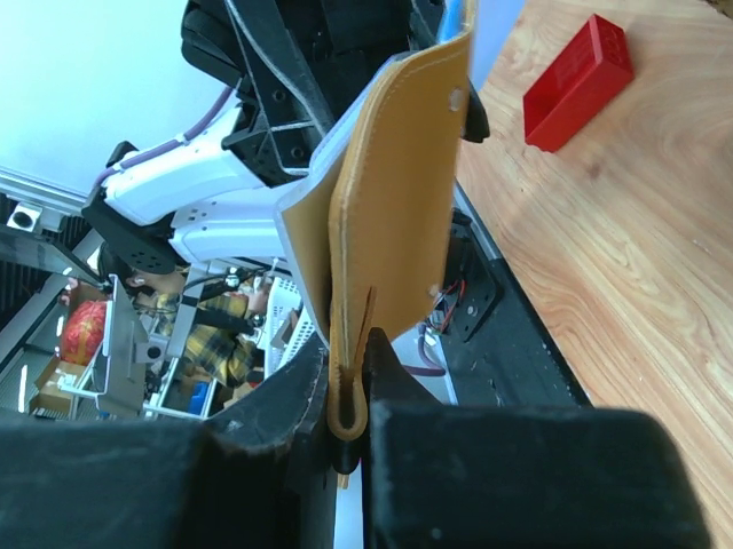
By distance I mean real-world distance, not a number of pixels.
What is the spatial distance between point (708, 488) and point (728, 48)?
26.3cm

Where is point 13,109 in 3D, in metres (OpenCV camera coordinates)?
(-0.526, -0.247, 0.730)

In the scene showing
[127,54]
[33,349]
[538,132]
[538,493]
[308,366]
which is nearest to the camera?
[538,493]

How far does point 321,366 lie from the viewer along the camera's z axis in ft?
0.341

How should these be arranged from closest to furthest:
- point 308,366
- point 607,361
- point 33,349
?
1. point 308,366
2. point 607,361
3. point 33,349

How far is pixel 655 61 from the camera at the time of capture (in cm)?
36.2

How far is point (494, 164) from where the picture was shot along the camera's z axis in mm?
574

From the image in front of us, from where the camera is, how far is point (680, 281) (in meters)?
0.285

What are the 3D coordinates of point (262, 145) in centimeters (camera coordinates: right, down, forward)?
(-8.2, -10.2, 38.8)

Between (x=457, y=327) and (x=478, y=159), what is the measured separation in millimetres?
231

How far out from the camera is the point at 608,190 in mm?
368

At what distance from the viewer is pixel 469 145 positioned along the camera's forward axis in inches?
26.09

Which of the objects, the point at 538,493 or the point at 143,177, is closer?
the point at 538,493

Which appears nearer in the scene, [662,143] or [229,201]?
[662,143]

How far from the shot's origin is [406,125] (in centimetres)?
11.9

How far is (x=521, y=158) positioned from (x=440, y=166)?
40.6 centimetres

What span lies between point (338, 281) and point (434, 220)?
55 mm

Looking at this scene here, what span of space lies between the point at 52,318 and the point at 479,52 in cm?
474.0

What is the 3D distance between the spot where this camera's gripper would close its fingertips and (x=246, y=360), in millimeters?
1570

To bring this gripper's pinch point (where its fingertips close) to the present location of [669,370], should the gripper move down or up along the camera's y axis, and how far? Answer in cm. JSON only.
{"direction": "down", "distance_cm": 3.7}

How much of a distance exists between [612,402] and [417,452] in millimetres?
319

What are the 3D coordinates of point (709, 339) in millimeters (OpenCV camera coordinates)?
(183, 34, 257)

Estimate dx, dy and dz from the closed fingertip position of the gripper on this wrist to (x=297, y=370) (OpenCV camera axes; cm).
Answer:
(-1.0, 0.3, -4.7)

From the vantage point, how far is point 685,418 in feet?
0.843

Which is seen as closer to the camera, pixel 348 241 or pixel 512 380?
pixel 348 241

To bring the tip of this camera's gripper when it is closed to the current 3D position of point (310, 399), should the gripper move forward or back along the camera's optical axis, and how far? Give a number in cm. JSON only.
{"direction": "back", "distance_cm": 6.3}

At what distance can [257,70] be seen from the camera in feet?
0.820
